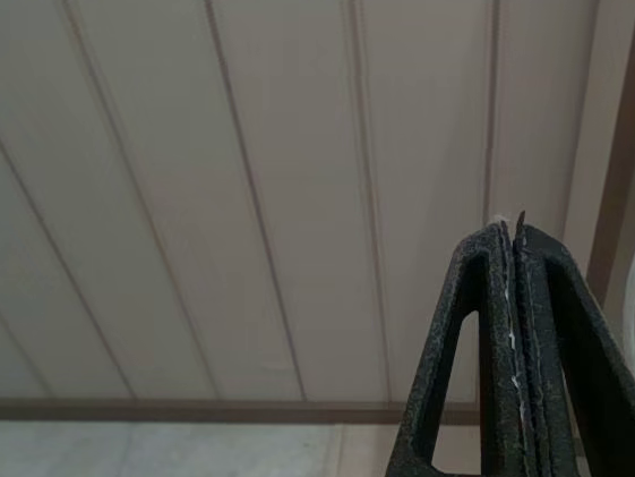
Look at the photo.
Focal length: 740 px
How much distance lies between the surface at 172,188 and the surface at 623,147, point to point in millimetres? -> Around 454mm.
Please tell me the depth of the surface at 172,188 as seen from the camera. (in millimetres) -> Approximately 762mm.
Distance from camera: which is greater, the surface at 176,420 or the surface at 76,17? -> Probably the surface at 176,420.
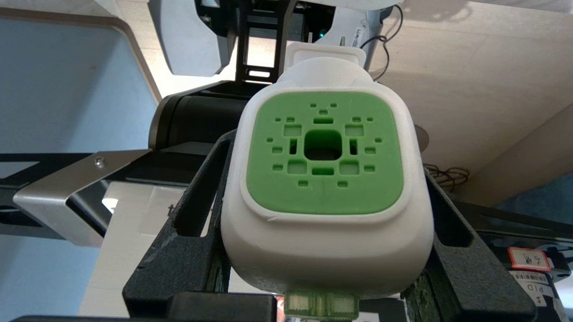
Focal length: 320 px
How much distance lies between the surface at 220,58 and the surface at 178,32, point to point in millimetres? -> Around 129mm.
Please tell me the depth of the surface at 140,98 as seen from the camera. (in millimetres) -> Approximately 1279mm.
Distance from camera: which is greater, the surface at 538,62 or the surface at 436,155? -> Probably the surface at 436,155.
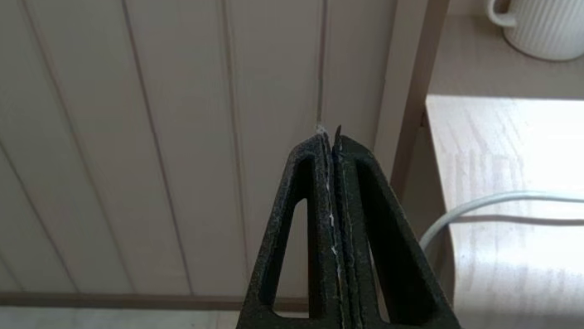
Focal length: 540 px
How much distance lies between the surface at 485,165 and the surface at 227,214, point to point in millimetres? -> Around 532mm.
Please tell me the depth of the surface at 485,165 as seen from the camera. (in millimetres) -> Approximately 436mm.
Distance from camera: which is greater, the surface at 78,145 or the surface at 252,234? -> Probably the surface at 252,234.
